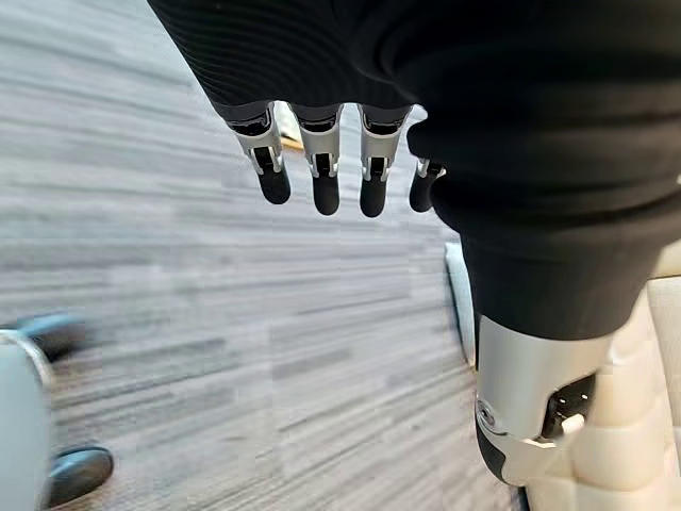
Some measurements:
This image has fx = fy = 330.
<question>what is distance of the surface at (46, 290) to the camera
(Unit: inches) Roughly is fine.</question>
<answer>18 inches or so.</answer>
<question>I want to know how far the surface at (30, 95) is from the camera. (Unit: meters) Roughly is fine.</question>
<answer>0.48 meters or so.</answer>
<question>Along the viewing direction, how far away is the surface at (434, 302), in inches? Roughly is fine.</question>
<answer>It's about 40 inches away.</answer>
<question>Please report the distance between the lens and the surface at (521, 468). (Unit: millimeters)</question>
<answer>I'd say 74 millimeters.</answer>
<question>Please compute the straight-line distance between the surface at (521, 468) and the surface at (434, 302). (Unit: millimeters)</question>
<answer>My estimate is 963 millimeters.</answer>
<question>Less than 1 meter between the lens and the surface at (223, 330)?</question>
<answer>Yes.</answer>
